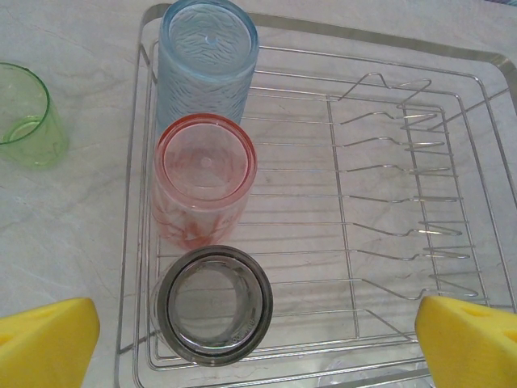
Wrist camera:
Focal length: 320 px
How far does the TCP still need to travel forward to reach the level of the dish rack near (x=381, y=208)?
Still 27.6 cm.
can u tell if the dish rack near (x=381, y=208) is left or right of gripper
Hmm, right.
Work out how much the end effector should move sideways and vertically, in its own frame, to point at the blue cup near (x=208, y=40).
Shift 3.0 cm left and 7.3 cm up.
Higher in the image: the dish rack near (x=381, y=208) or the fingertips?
In the image, the dish rack near (x=381, y=208) appears higher than the fingertips.
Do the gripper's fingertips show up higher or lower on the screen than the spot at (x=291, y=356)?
The gripper's fingertips are higher in the photo.
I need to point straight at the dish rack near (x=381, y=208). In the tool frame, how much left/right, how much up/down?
You'd move 15.8 cm right and 11.4 cm down.
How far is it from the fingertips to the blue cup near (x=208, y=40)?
Around 18.0 cm to the blue cup near (x=208, y=40).
